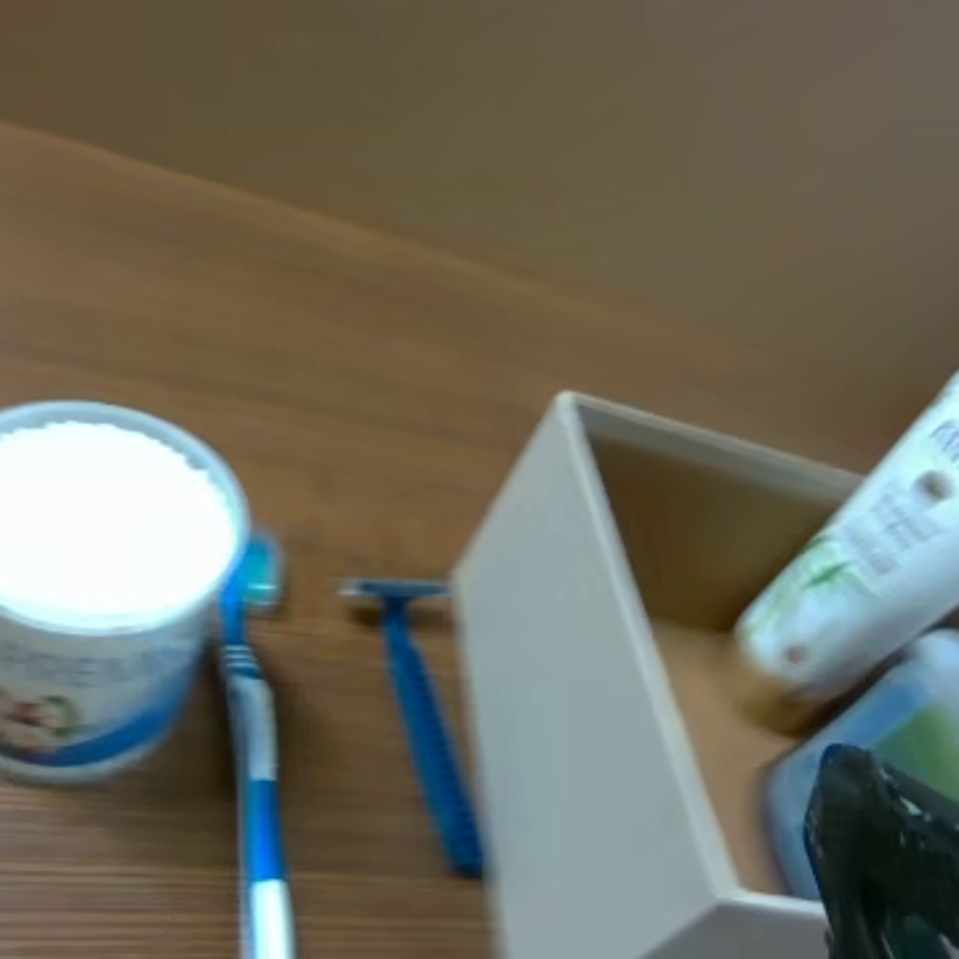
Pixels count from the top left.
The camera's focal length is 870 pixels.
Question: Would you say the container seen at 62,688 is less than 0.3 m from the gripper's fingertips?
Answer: yes

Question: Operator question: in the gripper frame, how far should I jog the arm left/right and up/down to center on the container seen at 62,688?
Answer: 0.085 m to the left, then 0.072 m down

